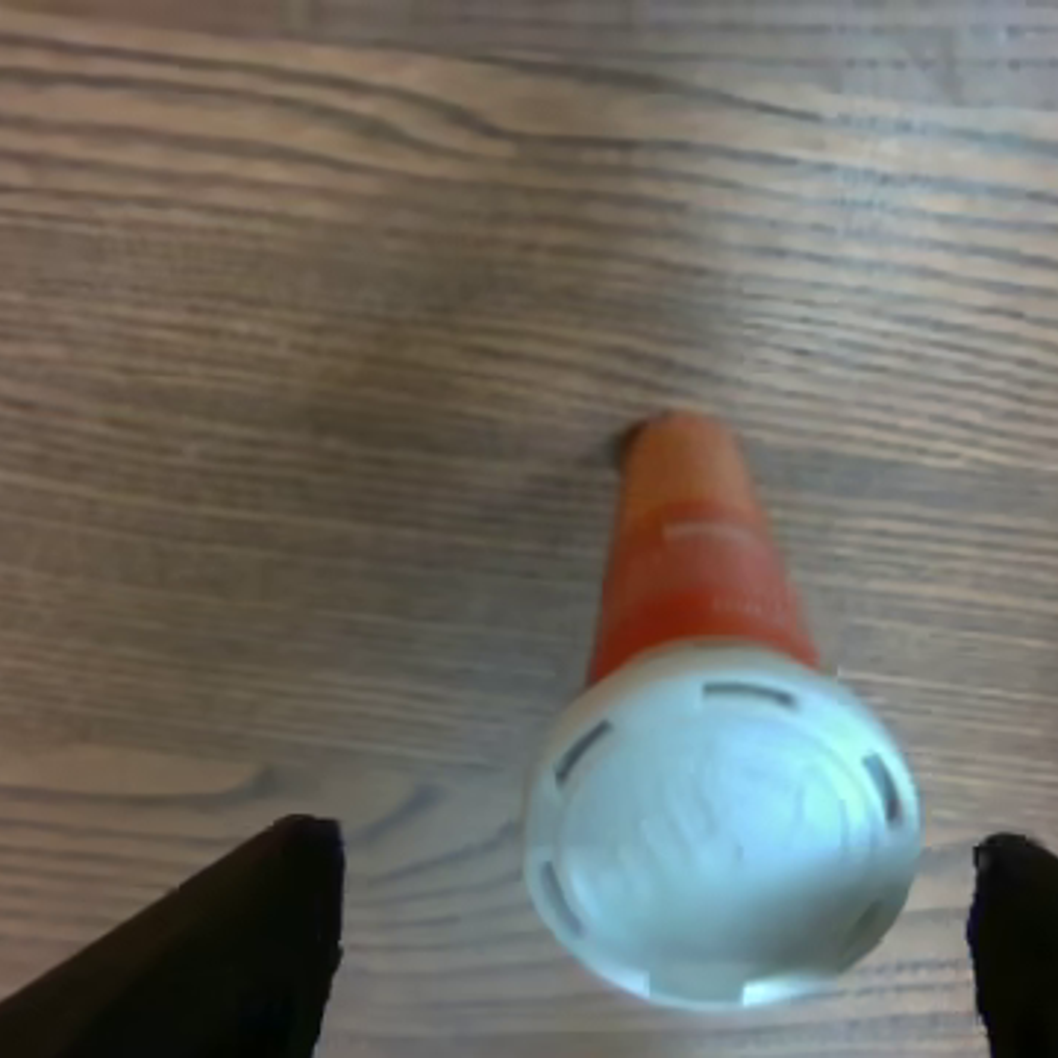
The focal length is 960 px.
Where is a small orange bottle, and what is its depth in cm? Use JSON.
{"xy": [706, 706], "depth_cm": 7.8}
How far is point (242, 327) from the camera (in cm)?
20.3
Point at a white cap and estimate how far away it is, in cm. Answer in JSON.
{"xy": [715, 824], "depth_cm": 8.0}
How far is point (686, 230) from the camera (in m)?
0.196
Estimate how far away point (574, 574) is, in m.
0.218
